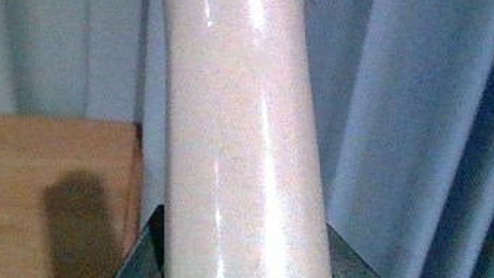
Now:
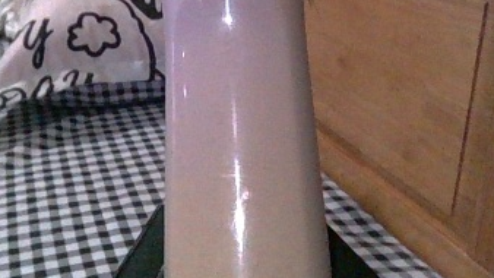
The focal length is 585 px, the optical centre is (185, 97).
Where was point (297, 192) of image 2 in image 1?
moved
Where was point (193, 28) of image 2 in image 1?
moved
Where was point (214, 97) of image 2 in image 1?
moved
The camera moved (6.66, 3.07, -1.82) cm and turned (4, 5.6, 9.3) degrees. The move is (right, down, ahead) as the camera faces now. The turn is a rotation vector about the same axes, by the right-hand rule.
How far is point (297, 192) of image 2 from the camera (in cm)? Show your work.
In image 1: it moved, so can't triangulate
Depth by eye ≈ 7.9 cm
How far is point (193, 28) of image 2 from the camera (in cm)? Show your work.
In image 1: it moved, so can't triangulate
Depth by eye ≈ 9.3 cm
